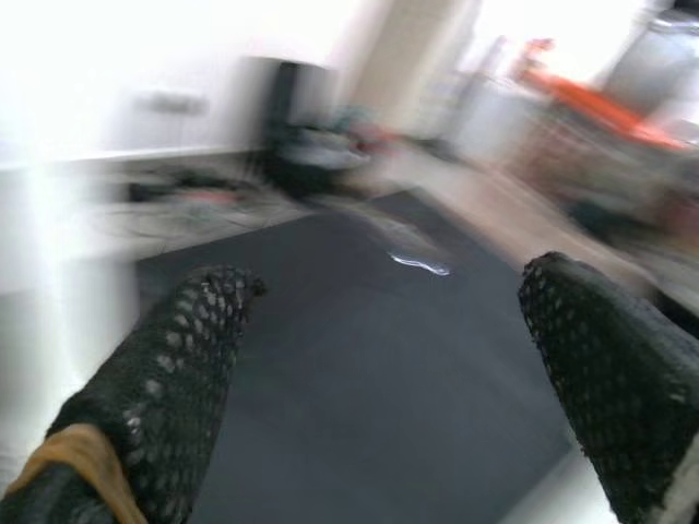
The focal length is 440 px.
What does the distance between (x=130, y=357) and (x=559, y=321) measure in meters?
0.072

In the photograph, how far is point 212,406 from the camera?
0.075m

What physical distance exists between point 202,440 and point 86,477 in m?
0.017

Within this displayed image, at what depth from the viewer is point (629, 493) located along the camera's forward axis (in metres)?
0.067

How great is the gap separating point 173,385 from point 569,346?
0.066m

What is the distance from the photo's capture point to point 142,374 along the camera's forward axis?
60 mm

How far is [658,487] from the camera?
62 mm

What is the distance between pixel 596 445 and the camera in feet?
0.243

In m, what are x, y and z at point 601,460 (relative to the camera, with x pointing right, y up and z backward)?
(0.041, -0.034, -0.073)

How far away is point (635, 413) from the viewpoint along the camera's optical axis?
2.50 inches

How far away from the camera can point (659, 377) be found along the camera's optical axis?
0.060 meters

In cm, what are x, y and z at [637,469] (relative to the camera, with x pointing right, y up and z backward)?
(4.2, -3.1, -6.5)

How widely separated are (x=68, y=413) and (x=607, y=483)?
8.3 cm

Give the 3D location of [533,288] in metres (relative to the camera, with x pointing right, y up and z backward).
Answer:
(0.039, -0.007, -0.096)

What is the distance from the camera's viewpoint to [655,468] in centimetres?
6.2

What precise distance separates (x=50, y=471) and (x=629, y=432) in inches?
3.13

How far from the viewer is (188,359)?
0.068 m
